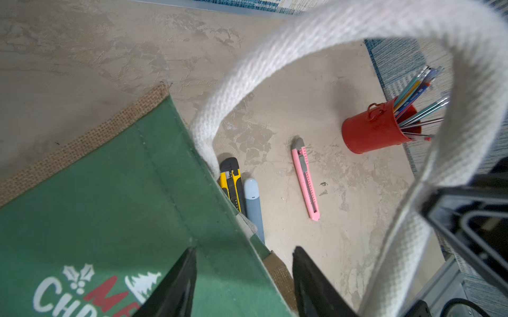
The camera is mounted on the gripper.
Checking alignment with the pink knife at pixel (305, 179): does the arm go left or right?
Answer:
right
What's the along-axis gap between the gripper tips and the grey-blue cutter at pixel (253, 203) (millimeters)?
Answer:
roughly 173 millimeters
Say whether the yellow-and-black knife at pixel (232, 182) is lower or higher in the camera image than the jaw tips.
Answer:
higher
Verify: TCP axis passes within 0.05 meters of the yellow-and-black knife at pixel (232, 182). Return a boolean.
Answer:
false
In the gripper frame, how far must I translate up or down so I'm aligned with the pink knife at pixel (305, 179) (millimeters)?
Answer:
124 millimeters down
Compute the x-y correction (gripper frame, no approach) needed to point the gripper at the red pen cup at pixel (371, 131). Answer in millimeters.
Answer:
282 millimeters to the right, 49 millimeters down
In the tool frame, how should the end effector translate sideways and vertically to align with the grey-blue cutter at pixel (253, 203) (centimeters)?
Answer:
1.3 centimeters to the right, 11.9 centimeters down
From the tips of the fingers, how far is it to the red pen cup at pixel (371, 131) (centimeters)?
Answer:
roughly 42.3 centimeters
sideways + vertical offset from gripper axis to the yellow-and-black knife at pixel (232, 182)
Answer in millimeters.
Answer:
22 millimeters to the left, 89 millimeters down
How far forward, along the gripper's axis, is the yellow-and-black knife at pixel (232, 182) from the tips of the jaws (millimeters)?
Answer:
roughly 187 millimeters
